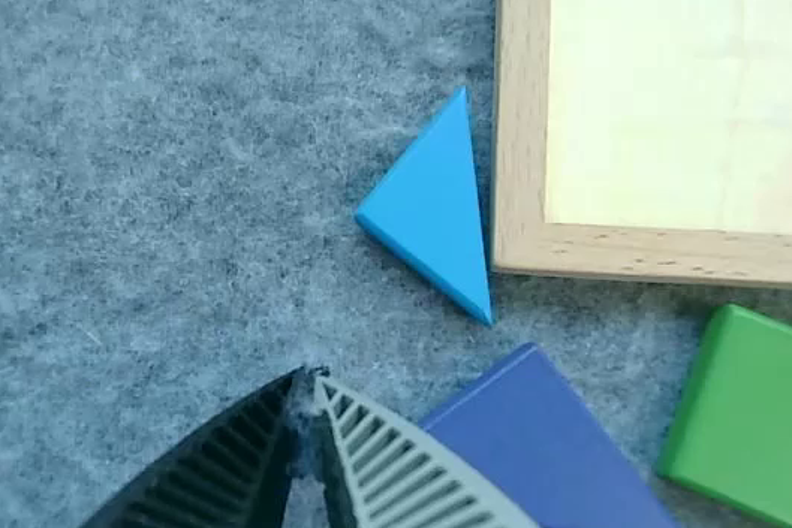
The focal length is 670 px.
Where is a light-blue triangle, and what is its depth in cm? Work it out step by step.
Pixel: (421, 211)
Edge pixels: (356, 219), (478, 206)
Apparent size = √((478 - 356)² + (219 - 206)²) = 123 px
Real size ≈ 2.3 cm
Depth = focal length · real size / apparent size = 670 · 2.3 / 123 = 12.5 cm
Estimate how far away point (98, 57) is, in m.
0.145
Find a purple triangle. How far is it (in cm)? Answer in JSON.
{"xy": [520, 425], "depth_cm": 12.0}
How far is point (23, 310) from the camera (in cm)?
13.9
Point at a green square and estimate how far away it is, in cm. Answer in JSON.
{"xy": [746, 439], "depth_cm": 11.9}
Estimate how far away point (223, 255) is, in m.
0.139
